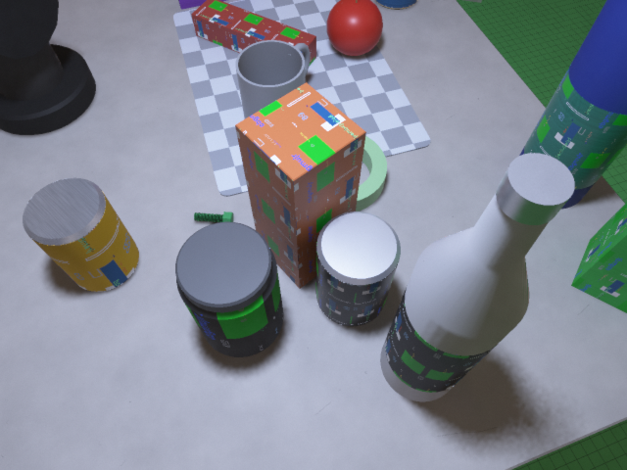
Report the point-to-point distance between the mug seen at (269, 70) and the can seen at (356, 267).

~337mm.

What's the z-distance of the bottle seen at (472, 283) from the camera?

~281mm.

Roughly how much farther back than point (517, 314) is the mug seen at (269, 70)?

~329mm.

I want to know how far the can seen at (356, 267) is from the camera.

~413mm.

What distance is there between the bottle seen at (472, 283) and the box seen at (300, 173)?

~148mm.

